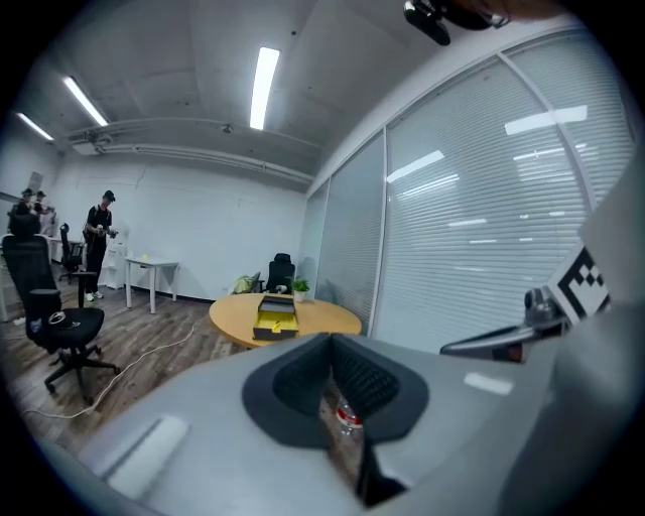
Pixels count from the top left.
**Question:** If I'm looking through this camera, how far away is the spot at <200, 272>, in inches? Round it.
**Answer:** around 96 in

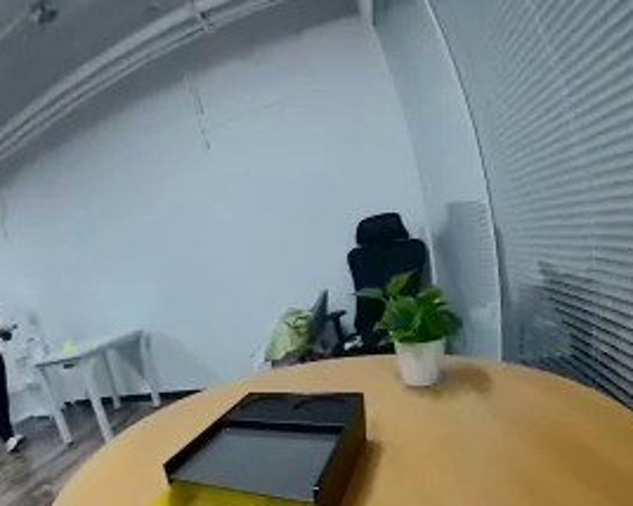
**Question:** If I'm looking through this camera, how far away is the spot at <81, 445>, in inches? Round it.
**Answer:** around 78 in

